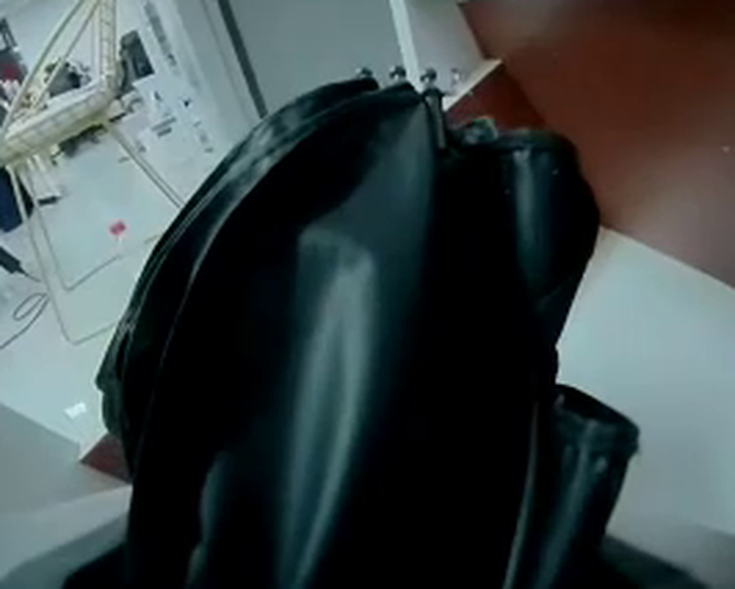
**Question:** Nearer to camera: point (x=17, y=233), or point (x=280, y=53)?
**Answer:** Point (x=280, y=53)

**Question:** Nearer to camera: point (x=562, y=51), or point (x=526, y=109)?
**Answer:** Point (x=562, y=51)

**Question:** Nearer to camera: point (x=197, y=12), or point (x=73, y=288)?
**Answer:** Point (x=197, y=12)

